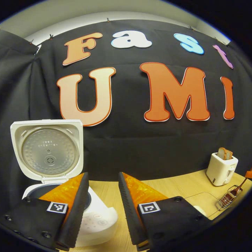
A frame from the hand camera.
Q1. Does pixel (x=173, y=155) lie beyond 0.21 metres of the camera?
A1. yes

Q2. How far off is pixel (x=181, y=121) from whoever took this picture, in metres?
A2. 0.462 metres

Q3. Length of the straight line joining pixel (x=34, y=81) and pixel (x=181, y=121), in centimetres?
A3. 99.7 centimetres

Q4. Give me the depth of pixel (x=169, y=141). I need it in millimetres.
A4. 490 millimetres

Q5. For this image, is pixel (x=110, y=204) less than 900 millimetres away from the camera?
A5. yes

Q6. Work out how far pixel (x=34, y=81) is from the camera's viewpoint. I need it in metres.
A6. 0.569 metres

